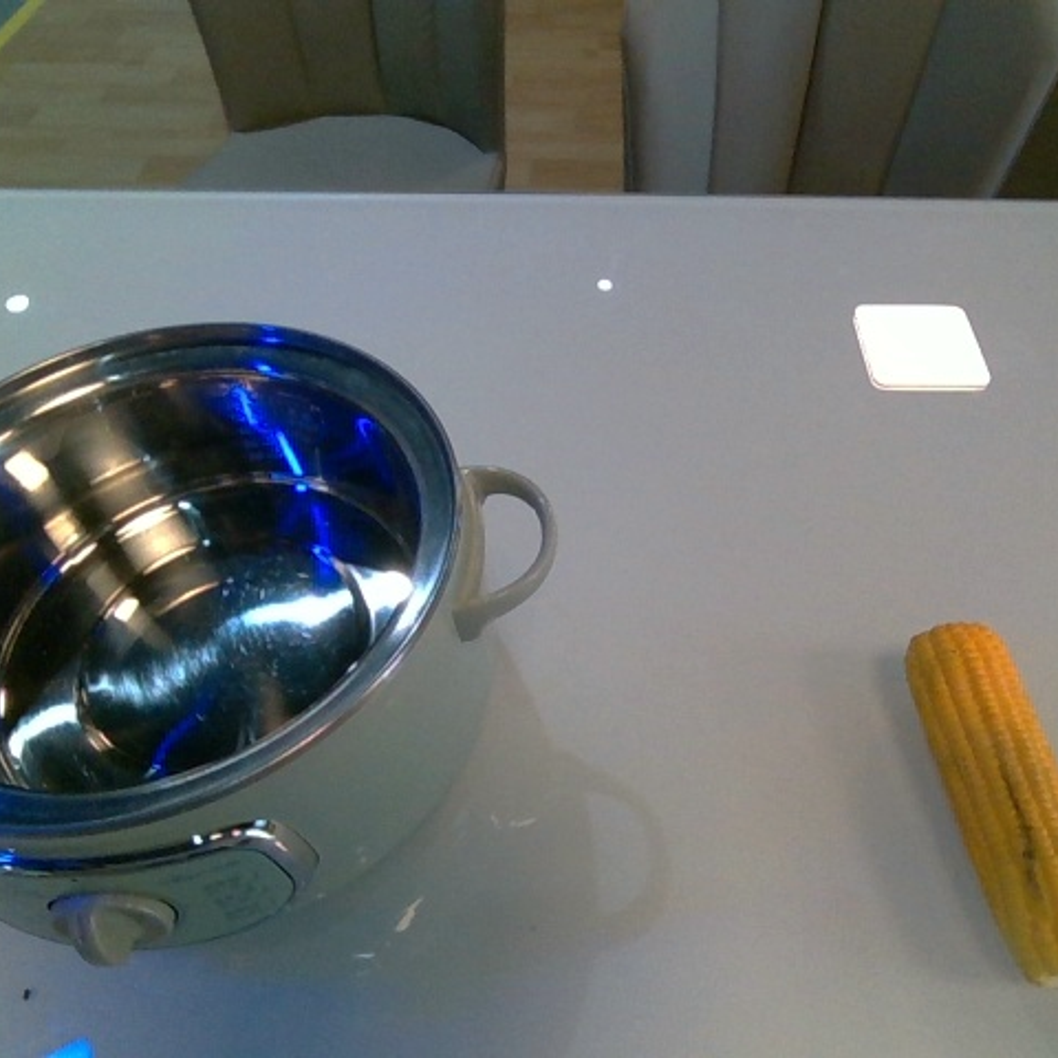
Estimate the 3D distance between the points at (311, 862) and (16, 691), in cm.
17.6
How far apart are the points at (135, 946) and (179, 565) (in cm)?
18.6
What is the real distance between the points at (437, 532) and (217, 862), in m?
0.136
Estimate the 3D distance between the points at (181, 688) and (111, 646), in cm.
7.9
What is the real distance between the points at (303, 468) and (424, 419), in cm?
6.2
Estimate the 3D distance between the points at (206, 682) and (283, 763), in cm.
14.1
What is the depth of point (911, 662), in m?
0.424
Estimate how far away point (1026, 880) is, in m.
0.349
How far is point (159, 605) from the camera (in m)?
0.452
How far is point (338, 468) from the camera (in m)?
0.389
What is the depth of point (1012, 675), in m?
0.401
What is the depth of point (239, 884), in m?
0.300
